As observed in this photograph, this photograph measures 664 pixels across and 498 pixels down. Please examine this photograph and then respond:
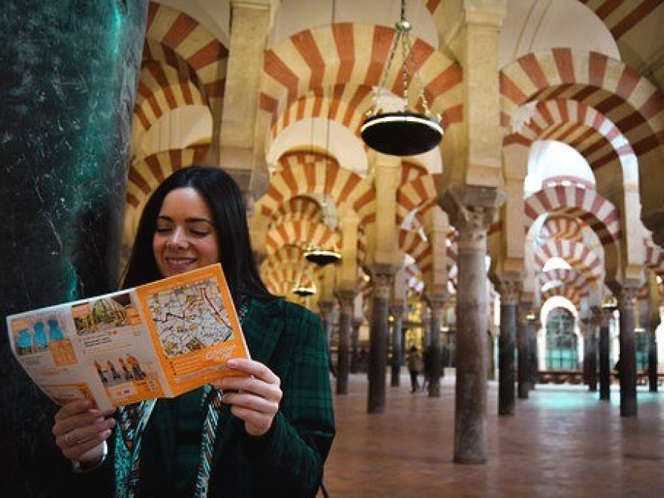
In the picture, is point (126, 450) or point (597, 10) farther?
point (597, 10)

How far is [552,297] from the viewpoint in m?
28.3

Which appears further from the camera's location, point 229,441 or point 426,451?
point 426,451

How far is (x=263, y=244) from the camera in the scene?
35.4ft

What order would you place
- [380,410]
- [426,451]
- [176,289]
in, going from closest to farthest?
1. [176,289]
2. [426,451]
3. [380,410]

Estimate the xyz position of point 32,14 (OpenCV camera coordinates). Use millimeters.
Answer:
(-548, -429, 1168)

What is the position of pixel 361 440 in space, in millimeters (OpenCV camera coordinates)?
(321, 2083, 6883)

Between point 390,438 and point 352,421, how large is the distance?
162cm

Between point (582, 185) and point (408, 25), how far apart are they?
9.84 m

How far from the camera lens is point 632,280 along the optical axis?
1100 cm

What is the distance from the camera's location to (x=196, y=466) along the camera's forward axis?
3.62ft

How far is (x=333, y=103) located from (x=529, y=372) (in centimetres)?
906

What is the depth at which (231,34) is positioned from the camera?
21.0 ft

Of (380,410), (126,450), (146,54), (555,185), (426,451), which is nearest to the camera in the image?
(126,450)

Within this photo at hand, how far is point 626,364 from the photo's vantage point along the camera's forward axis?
1068 centimetres

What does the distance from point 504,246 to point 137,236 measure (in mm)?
9601

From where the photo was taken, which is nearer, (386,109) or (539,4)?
(539,4)

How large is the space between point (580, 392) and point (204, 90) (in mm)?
14398

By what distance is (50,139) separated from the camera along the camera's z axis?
1.16 m

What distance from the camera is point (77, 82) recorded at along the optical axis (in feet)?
3.94

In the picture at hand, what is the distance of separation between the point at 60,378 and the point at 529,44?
29.0 feet

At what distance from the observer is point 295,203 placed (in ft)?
56.0

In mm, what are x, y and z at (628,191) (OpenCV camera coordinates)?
(5001, -977, 10625)
